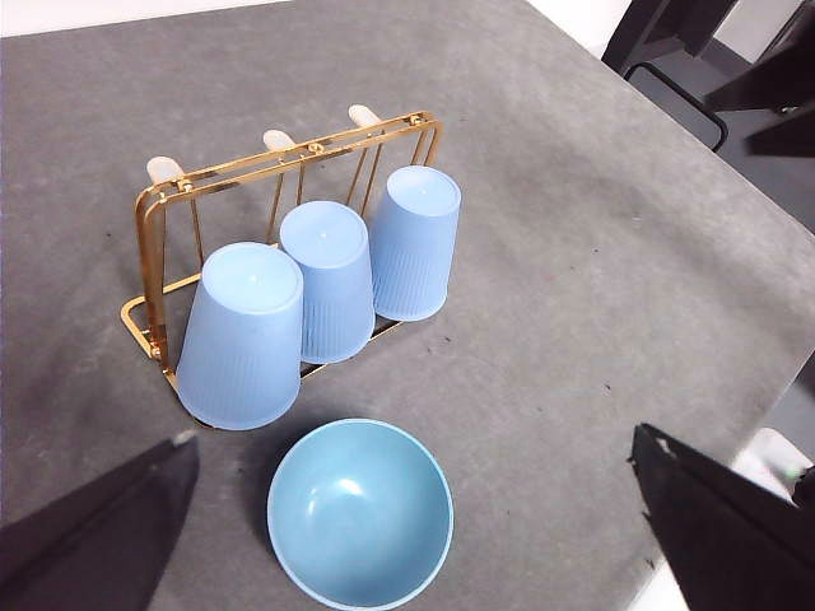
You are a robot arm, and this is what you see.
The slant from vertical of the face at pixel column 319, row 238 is 86°.
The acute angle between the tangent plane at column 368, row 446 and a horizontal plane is 58°.
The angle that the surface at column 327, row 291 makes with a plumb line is 9°.
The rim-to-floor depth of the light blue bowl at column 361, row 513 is 1.6 inches.
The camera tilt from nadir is 40°.
